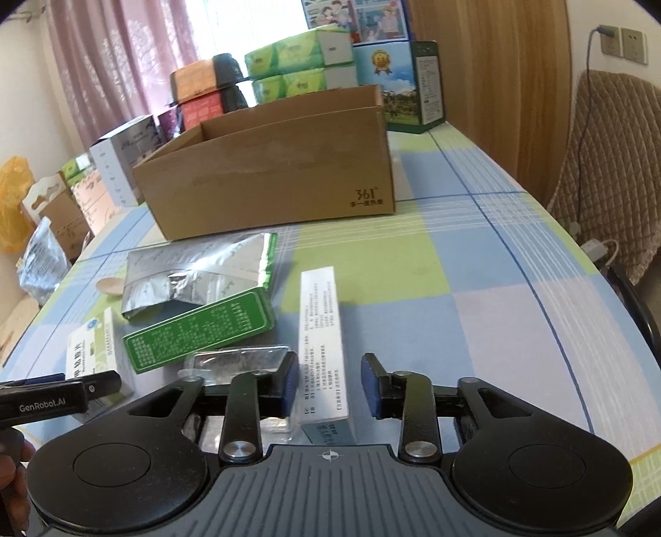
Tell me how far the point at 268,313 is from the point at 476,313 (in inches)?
6.21

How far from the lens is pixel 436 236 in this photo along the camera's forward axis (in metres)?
0.31

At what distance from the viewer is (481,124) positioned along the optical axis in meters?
0.69

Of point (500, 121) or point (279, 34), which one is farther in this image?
point (279, 34)

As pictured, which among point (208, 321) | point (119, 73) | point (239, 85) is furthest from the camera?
point (119, 73)

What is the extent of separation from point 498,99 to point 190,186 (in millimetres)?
786

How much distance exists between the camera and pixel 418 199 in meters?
0.37

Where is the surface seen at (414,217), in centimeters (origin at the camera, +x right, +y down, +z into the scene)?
(9.7, -7.7, 34.0)

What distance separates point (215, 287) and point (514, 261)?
0.916ft

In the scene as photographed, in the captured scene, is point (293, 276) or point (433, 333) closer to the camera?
point (433, 333)

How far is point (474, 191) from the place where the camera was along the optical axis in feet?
1.20

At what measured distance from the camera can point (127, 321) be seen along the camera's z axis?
29.7 centimetres

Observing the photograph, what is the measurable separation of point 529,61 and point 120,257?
1.06 metres

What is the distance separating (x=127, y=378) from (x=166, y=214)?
0.25 m

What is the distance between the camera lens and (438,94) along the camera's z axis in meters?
0.56

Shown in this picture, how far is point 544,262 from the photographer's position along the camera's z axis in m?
0.25

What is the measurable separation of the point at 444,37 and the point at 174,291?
31.22 inches

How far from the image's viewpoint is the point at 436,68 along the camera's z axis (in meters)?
0.52

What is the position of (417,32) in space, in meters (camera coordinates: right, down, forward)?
(0.212, -0.606, 0.534)

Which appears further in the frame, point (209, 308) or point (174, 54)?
point (174, 54)

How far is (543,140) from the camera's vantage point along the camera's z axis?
69.1 cm

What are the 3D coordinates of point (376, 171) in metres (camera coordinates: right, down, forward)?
(0.051, -0.122, 0.315)

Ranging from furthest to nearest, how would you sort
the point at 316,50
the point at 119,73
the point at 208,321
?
the point at 119,73, the point at 316,50, the point at 208,321
